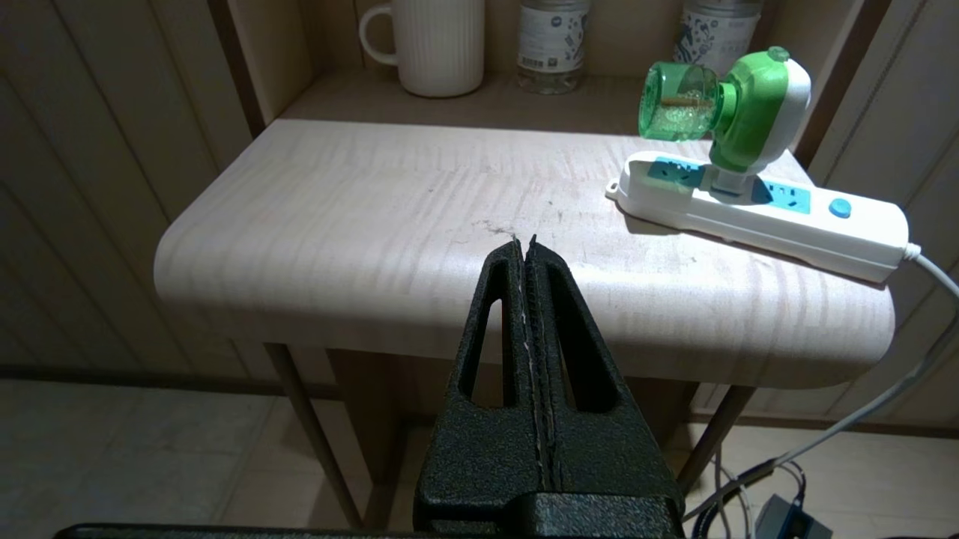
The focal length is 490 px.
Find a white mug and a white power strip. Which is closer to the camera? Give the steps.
White mug: at (437, 25), depth ~ 46.1 cm
White power strip: at (837, 229), depth ~ 28.6 cm
Comparison: 28.6 < 46.1
Closer: white power strip
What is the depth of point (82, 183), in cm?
75.9
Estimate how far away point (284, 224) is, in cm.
33.5
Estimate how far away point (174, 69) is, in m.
0.624
